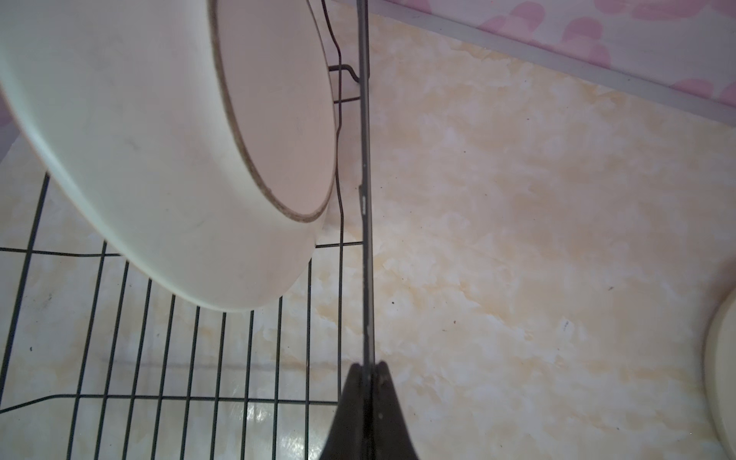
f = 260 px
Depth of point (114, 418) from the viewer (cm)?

25 centimetres

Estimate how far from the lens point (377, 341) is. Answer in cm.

23 centimetres

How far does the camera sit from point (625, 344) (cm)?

21 centimetres

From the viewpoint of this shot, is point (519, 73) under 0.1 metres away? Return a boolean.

false

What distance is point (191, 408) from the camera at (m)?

0.24 metres

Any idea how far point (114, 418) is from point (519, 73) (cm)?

51 centimetres

